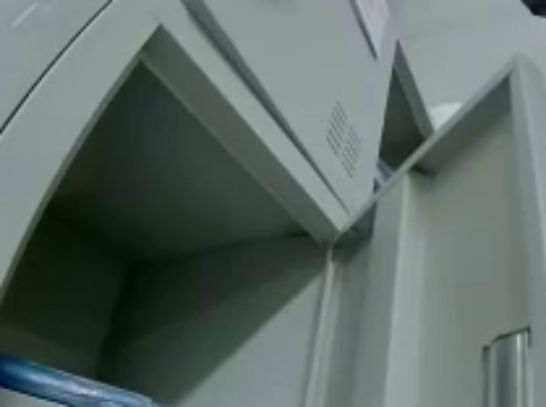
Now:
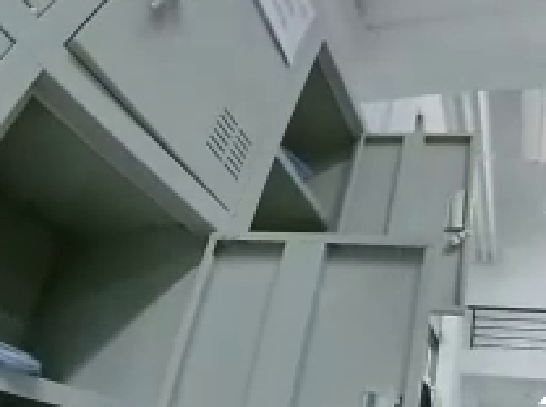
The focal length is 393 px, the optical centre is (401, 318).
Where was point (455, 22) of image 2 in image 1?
[484, 24]
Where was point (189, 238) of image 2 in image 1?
[305, 247]
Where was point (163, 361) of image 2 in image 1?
[291, 392]
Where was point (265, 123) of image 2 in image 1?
[366, 120]
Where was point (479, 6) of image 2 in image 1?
[506, 7]
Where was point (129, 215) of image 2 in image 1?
[224, 227]
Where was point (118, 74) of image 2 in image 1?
[242, 42]
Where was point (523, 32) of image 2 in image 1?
out of view
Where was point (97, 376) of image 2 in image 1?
out of view
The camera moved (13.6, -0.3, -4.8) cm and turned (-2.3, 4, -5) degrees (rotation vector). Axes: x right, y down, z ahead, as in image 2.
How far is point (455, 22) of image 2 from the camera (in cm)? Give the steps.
Match in image 1: (484, 24)
Lens distortion: too large to triangulate
Depth: about 150.5 cm
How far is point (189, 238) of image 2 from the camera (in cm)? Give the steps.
Match in image 1: (305, 247)
Lens distortion: too large to triangulate
Depth: about 46.0 cm
